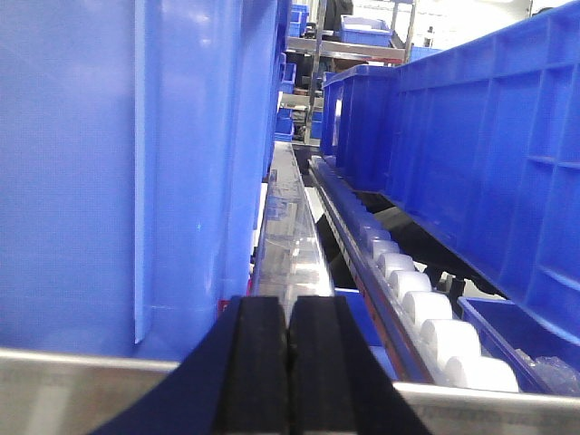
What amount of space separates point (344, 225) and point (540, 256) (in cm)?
29.2

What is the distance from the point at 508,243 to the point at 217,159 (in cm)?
17.5

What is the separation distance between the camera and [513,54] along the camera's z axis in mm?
266

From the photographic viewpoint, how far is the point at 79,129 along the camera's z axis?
0.497 feet

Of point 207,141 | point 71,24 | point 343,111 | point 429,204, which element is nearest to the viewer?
point 71,24

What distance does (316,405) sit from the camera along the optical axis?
0.071 m

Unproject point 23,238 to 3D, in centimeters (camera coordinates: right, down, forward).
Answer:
(-10.0, 1.6, 18.0)

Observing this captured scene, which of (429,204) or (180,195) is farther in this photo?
(429,204)

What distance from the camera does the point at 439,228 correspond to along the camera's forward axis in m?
0.344

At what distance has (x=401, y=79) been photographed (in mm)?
498

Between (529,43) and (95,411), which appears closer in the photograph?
(95,411)

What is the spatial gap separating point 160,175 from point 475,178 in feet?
0.729

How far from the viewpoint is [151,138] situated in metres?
0.170

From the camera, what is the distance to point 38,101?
15.0 centimetres

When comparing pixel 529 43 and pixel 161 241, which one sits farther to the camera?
pixel 529 43

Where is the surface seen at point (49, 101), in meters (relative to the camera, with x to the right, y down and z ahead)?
(-0.074, -0.031, 0.147)

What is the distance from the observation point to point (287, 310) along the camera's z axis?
0.625 ft

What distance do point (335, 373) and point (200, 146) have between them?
11.9 centimetres

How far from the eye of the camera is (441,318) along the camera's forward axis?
0.288m

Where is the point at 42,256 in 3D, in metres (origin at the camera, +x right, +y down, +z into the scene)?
(-0.094, 0.023, 0.182)

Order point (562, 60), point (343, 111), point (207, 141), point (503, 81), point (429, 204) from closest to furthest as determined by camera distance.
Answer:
point (207, 141)
point (562, 60)
point (503, 81)
point (429, 204)
point (343, 111)

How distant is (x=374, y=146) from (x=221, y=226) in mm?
433

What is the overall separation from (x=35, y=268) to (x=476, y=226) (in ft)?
0.833
